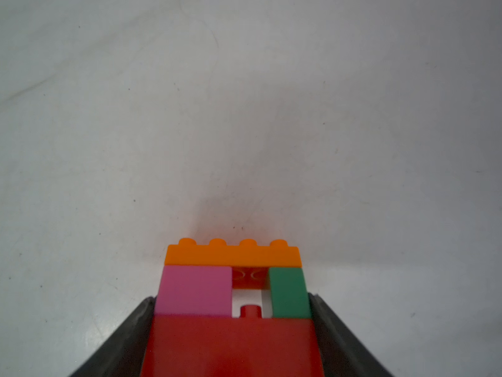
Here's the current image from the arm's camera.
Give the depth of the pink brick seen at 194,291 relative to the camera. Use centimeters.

8.3 centimeters

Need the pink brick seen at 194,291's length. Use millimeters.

29 millimeters

